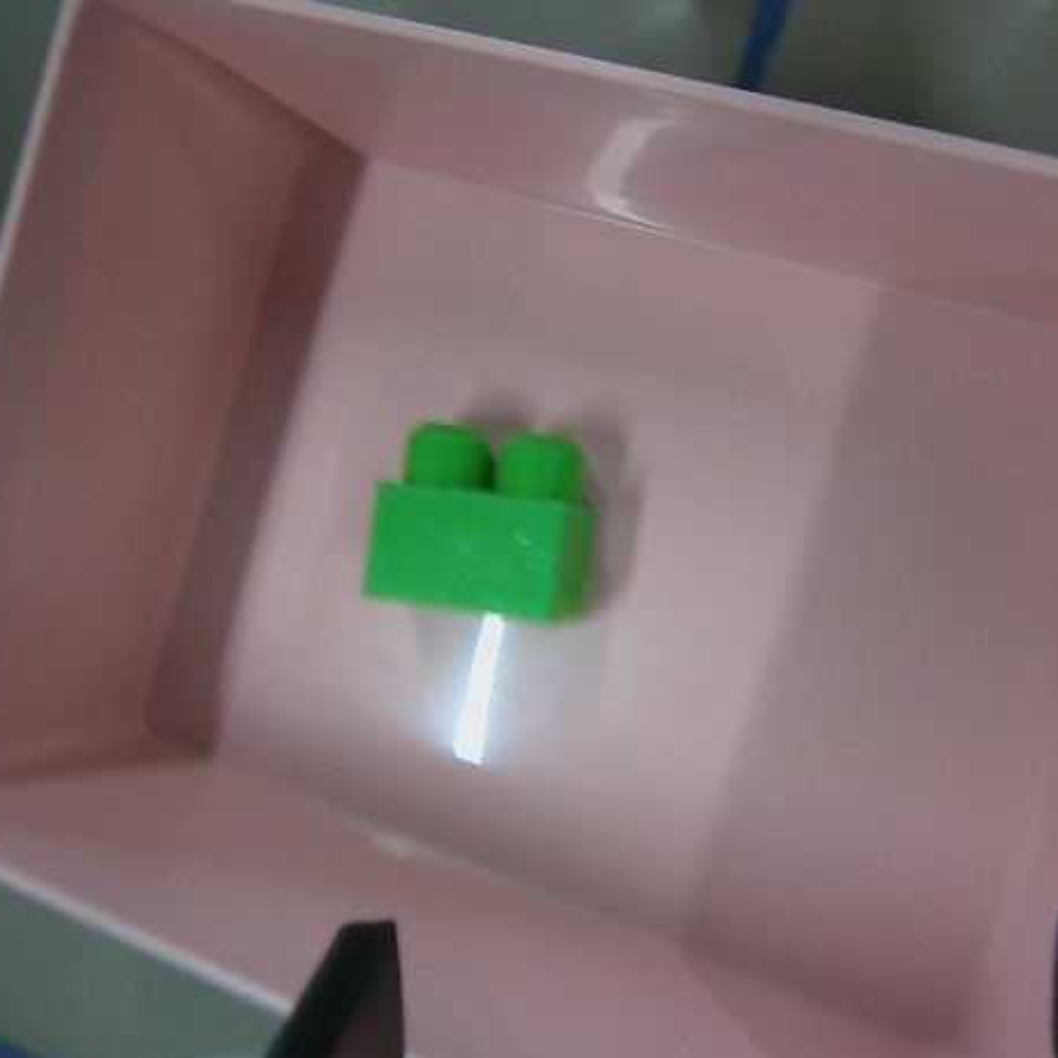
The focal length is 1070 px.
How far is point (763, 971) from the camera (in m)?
0.340
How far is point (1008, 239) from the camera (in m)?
0.263
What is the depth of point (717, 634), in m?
0.342
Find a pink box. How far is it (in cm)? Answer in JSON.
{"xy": [964, 428], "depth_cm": 32.3}
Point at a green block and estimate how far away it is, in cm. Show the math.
Pixel: (481, 537)
Edge pixels: (376, 507), (591, 534)
Size in the image = sqrt((591 - 376)**2 + (534 - 507)**2) = 217 px
True size ~ 6.7 cm
Distance from the camera = focal length * true size / size in the image = 1070 * 6.7 / 217 = 33.0 cm
